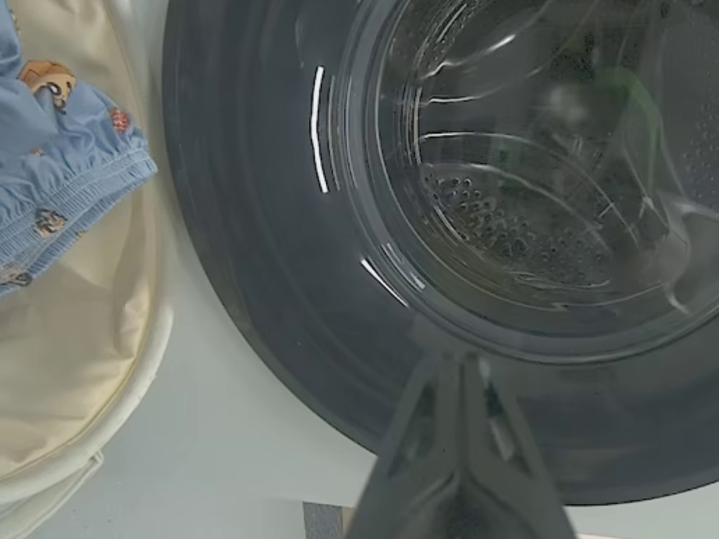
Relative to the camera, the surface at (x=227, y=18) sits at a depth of 42.6cm.
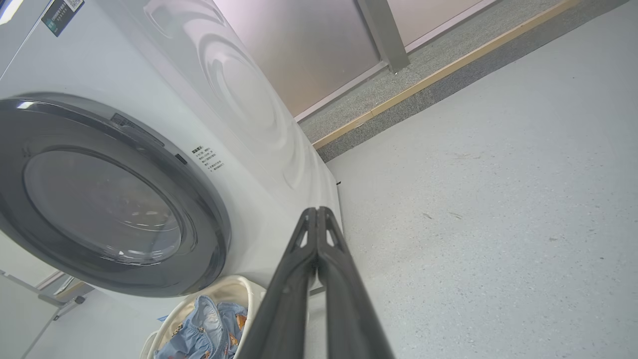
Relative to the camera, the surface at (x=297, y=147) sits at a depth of 71.3cm.
